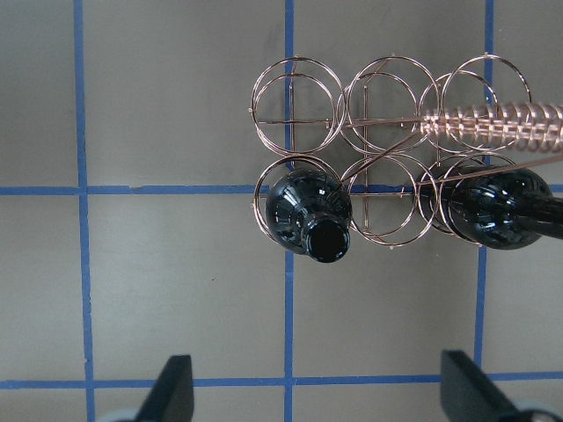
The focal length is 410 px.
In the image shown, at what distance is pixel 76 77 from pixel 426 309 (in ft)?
1.65

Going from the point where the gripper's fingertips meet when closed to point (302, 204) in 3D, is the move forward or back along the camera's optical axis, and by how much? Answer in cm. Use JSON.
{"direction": "forward", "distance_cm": 15.2}

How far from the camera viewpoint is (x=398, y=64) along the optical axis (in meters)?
0.48

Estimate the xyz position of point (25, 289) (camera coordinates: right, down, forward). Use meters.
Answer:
(-0.311, 0.095, 0.492)

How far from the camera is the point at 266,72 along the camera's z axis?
0.44 meters

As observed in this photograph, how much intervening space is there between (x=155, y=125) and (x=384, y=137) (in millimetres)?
272

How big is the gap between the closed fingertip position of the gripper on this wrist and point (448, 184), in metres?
0.28

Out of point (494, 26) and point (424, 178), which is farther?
point (494, 26)

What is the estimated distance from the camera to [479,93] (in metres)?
0.49

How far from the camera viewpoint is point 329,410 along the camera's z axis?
0.52m

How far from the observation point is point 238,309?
50.1 cm

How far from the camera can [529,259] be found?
507 millimetres

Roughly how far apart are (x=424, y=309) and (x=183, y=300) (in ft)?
0.98

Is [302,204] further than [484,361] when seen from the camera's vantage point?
No

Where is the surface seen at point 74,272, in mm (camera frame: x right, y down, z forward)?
(-252, 75, 492)

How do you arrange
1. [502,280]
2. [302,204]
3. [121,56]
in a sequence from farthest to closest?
[502,280] > [121,56] > [302,204]

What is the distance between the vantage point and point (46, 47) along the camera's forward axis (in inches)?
18.48

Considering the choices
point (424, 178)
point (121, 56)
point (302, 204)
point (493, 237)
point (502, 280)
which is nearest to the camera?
point (302, 204)

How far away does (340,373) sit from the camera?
0.51 meters

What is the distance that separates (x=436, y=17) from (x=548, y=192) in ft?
0.88

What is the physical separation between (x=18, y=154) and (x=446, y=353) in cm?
51.3

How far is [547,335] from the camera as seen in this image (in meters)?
0.52

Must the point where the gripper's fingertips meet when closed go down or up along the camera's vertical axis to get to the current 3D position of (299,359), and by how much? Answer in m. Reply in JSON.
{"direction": "down", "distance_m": 0.127}

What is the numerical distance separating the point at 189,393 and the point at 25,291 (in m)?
0.45

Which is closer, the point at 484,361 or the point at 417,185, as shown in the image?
the point at 417,185

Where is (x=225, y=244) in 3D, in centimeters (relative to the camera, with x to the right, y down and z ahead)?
(-7.0, 4.1, 49.4)

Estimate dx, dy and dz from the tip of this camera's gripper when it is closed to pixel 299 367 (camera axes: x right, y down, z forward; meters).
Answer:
(0.008, 0.138, 0.349)
